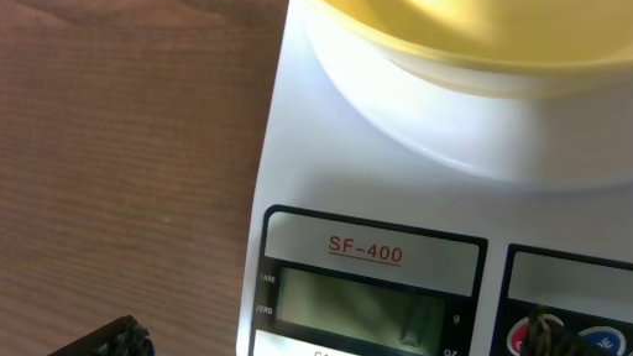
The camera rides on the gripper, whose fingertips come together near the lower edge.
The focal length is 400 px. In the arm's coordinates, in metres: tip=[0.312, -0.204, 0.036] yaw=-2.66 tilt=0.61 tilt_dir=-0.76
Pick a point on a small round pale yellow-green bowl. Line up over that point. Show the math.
Small round pale yellow-green bowl: at (615, 15)
Where the gripper would land: (355, 324)
Error right in the picture ≈ 0.067 m
Error up in the picture ≈ 0.078 m
Picture right, in the arm's axes = (cos(yaw), sin(yaw)) = (cos(-2.66), sin(-2.66)) = (-0.886, -0.463)
Picture up, in the arm's axes = (-sin(yaw), cos(yaw)) = (0.463, -0.886)
Move = error right × picture right + error up × picture up = 0.067 × (-0.886, -0.463) + 0.078 × (0.463, -0.886) = (-0.023, -0.100) m
New position = tip + move = (0.312, -0.204) + (-0.023, -0.100) = (0.289, -0.304) m
Distance to move = √((-0.023)² + (-0.100)²) = 0.103 m
Lined up to begin with (within 0.02 m)? 0.103 ≥ 0.02, so no
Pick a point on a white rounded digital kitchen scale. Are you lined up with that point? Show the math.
White rounded digital kitchen scale: at (409, 254)
Where the gripper would land: (355, 324)
Error right in the picture ≈ 0.017 m
Error up in the picture ≈ 0.022 m
Picture right, in the arm's axes = (cos(yaw), sin(yaw)) = (cos(-2.66), sin(-2.66)) = (-0.886, -0.463)
Picture up, in the arm's axes = (-sin(yaw), cos(yaw)) = (0.463, -0.886)
Move = error right × picture right + error up × picture up = 0.017 × (-0.886, -0.463) + 0.022 × (0.463, -0.886) = (-0.005, -0.027) m
New position = tip + move = (0.312, -0.204) + (-0.005, -0.027) = (0.307, -0.231) m
Distance to move = √((-0.005)² + (-0.027)²) = 0.027 m
Lined up (within 0.02 m)? 0.027 ≥ 0.02, so no
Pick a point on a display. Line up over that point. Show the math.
Display: at (390, 318)
Where the gripper would land: (355, 324)
Error right in the picture ≈ 0.011 m
Error up in the picture ≈ 0.002 m
Picture right, in the arm's axes = (cos(yaw), sin(yaw)) = (cos(-2.66), sin(-2.66)) = (-0.886, -0.463)
Picture up, in the arm's axes = (-sin(yaw), cos(yaw)) = (0.463, -0.886)
Move = error right × picture right + error up × picture up = 0.011 × (-0.886, -0.463) + 0.002 × (0.463, -0.886) = (-0.009, -0.007) m
New position = tip + move = (0.312, -0.204) + (-0.009, -0.007) = (0.303, -0.211) m
Distance to move = √((-0.009)² + (-0.007)²) = 0.011 m
Lined up to begin with (within 0.02 m)? 0.011 < 0.02, so yes
